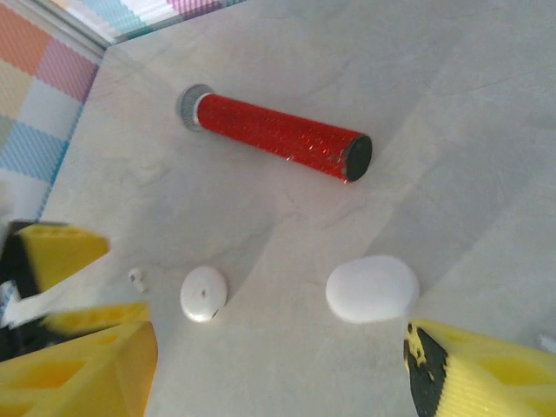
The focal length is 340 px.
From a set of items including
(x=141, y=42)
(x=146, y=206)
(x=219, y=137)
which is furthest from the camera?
(x=141, y=42)

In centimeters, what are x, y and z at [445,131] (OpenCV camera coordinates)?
(12.5, -5.7, 24.8)

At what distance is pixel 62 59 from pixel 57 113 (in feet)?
0.34

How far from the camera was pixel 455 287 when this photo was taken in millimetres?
216

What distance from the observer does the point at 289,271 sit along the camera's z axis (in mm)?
287

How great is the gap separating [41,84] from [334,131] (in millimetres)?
632

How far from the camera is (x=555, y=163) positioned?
8.07 inches

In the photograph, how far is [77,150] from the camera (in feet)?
1.96

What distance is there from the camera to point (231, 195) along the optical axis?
351 mm

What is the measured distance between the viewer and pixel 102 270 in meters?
0.45

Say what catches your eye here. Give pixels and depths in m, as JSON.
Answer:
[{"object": "white oval case", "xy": [373, 288], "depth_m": 0.219}, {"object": "small round white disc", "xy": [203, 293], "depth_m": 0.306}, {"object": "tiny white earbud", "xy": [136, 278], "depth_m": 0.384}]

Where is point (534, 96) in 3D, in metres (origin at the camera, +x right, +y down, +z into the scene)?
(0.171, -0.074, 0.221)

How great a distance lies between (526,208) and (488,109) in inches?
2.94

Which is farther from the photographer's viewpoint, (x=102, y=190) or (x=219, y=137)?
(x=102, y=190)

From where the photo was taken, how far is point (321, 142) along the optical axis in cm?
26.0

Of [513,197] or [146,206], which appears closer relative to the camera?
[513,197]

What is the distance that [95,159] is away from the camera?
54.7cm

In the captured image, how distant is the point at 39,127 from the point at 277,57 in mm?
519
